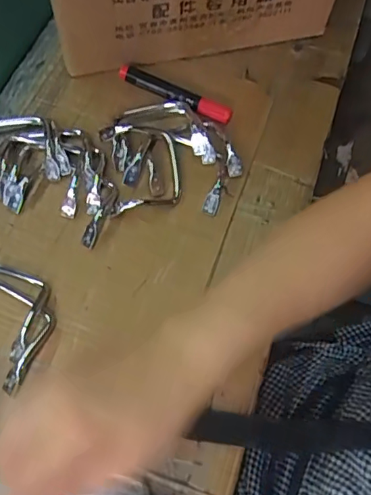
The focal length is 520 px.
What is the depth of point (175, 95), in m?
0.564
